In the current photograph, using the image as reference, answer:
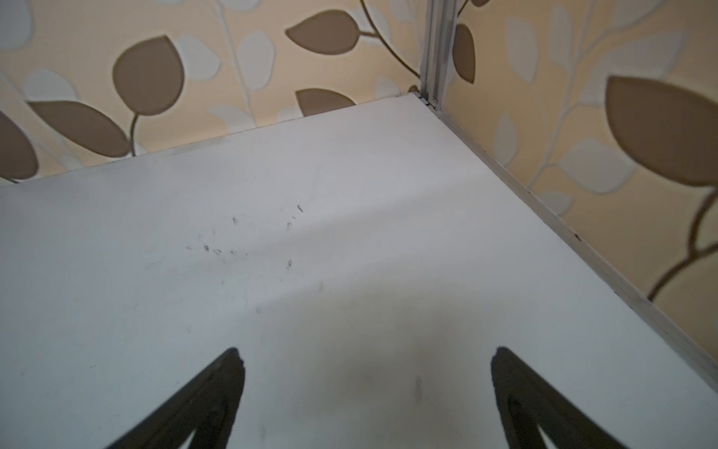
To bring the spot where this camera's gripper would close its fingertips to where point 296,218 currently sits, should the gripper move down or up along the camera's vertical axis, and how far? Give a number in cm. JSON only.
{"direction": "up", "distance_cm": 5.1}

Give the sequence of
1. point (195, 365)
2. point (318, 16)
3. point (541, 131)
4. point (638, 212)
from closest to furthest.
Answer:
point (195, 365) < point (638, 212) < point (541, 131) < point (318, 16)

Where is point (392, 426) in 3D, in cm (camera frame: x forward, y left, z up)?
(15.4, -1.5, -12.0)

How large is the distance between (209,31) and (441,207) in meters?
0.38

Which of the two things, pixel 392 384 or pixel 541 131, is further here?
pixel 541 131

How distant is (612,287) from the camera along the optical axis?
0.20m

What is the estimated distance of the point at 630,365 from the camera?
0.542 feet

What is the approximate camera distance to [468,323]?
0.19 m

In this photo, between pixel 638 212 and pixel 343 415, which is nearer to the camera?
pixel 343 415

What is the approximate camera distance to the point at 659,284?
0.756 ft

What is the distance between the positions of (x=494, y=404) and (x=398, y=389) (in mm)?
99

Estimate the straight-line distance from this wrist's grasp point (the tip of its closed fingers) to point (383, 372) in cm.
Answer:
9.4

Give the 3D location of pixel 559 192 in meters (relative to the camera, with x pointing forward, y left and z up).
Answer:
(0.303, -0.230, 0.030)

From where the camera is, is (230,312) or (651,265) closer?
(230,312)

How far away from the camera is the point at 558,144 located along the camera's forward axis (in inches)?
11.43

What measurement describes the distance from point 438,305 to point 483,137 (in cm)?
31.1

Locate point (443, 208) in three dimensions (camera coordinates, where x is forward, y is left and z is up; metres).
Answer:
(0.266, -0.079, 0.009)

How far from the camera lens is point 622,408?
15.2cm

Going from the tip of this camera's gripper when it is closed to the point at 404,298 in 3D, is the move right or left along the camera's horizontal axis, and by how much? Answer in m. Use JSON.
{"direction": "right", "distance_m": 0.031}

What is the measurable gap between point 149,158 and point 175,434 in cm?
43.2

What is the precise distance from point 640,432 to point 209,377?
0.23m

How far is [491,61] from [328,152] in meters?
0.26

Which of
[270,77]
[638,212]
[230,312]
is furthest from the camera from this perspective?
[270,77]

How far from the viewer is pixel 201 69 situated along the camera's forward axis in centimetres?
36.4

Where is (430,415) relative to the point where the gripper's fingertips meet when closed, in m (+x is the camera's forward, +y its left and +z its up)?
(0.062, -0.039, -0.064)

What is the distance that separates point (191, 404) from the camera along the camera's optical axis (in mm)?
72

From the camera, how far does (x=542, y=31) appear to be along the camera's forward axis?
0.28 meters
